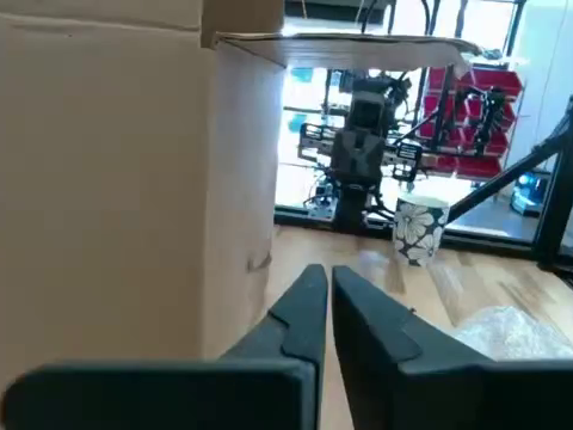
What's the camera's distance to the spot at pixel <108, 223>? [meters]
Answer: 0.23
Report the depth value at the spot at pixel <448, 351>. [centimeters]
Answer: 6
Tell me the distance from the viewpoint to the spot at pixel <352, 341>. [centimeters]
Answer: 8
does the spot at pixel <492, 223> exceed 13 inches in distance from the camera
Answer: yes
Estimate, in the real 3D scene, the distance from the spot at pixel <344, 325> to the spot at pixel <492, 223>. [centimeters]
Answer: 75
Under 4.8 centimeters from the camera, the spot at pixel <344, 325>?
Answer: no
